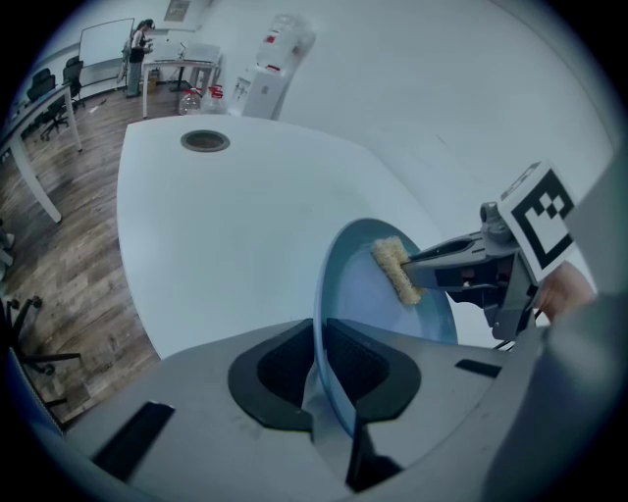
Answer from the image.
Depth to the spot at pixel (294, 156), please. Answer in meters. Approximately 0.228m
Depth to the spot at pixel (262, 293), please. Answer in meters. Approximately 0.102m
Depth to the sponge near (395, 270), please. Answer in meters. Approximately 0.166m
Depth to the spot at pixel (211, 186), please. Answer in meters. Approximately 0.121m
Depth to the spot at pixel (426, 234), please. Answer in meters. Approximately 0.427m
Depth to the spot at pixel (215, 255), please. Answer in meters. Approximately 0.097m
